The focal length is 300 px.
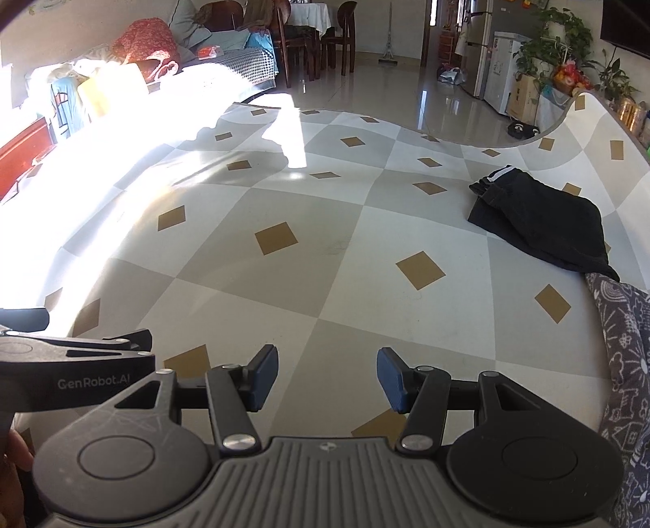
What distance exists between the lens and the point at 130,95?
2.284ft

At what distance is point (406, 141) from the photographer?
2.231ft

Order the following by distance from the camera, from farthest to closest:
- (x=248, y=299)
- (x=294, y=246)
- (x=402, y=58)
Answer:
1. (x=402, y=58)
2. (x=294, y=246)
3. (x=248, y=299)

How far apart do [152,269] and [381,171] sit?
1.385 feet

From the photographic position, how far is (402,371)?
0.09m

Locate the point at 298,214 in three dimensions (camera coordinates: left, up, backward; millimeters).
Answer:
(37, 89, -390)

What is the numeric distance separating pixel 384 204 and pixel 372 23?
467.0 centimetres

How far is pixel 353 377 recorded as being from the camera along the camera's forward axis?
9.45 inches

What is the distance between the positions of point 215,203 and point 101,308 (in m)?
0.22

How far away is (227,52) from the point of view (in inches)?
59.03

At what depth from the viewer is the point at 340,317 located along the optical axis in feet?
0.93

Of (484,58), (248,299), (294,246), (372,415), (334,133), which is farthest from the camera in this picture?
(484,58)

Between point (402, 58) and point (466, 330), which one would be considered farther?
point (402, 58)

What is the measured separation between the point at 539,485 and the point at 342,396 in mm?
203

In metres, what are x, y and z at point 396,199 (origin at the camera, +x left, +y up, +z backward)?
(-0.098, 0.117, -0.413)

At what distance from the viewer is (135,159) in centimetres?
58.8

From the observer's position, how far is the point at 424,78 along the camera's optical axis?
281.8cm

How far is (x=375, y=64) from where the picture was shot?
3.22 meters

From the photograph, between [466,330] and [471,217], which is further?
[471,217]

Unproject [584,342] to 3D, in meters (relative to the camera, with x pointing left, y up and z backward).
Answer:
(-0.295, -0.070, -0.248)

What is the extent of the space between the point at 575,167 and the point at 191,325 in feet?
2.69

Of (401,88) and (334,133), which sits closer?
(334,133)

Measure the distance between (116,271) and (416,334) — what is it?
0.36m
